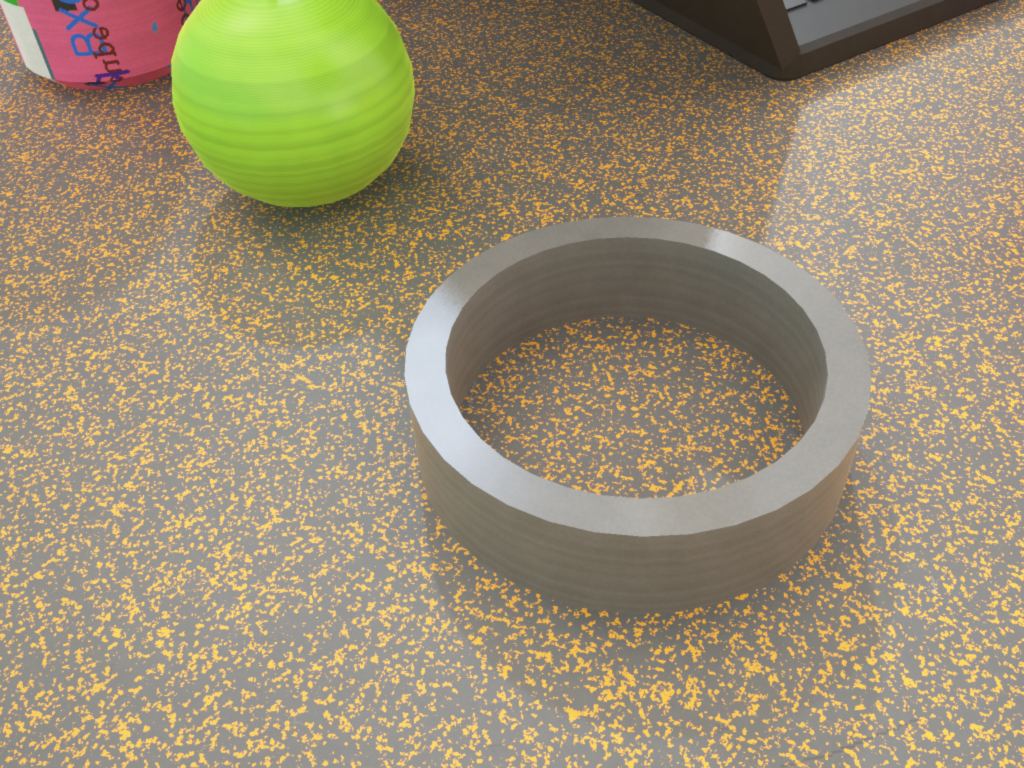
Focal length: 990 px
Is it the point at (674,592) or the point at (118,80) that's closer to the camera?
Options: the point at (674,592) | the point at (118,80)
the point at (674,592)
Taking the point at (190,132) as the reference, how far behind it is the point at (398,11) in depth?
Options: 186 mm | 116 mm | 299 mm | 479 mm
116 mm
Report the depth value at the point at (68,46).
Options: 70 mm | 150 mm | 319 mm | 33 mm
319 mm
